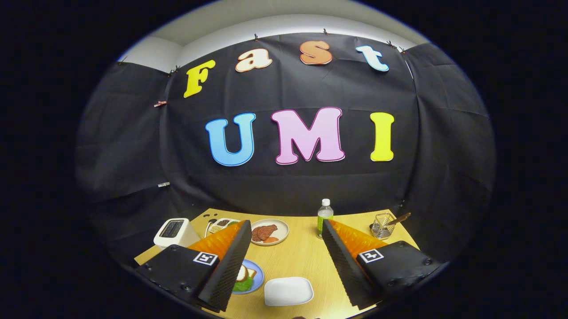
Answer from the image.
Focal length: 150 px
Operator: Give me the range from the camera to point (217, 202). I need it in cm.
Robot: 90.3
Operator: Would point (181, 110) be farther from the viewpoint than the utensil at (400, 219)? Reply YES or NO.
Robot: YES.
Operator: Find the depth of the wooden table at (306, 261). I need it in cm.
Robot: 40.8
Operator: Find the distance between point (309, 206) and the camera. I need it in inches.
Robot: 31.0
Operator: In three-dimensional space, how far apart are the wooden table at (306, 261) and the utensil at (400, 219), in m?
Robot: 0.378
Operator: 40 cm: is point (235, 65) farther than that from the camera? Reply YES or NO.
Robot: YES.
